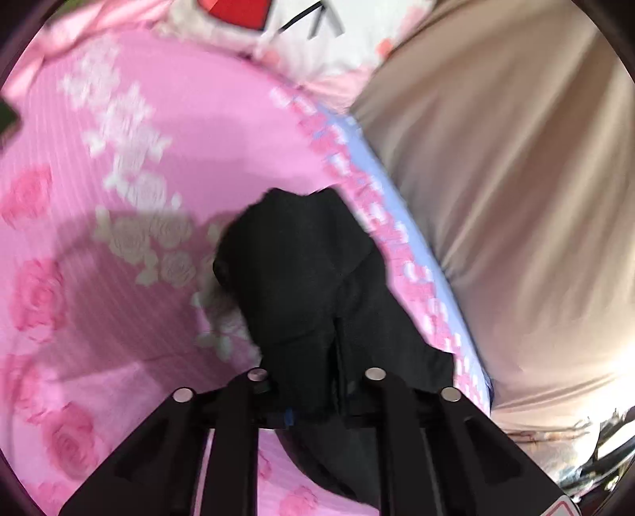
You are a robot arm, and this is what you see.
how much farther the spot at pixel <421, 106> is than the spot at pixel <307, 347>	234 millimeters
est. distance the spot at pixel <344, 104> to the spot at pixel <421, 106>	137 millimeters
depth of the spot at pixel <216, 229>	143 millimeters
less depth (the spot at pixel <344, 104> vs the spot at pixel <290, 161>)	The spot at pixel <290, 161>
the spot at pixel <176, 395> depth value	63 millimeters
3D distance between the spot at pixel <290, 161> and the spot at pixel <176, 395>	217 millimeters
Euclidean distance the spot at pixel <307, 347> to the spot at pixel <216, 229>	93 millimeters
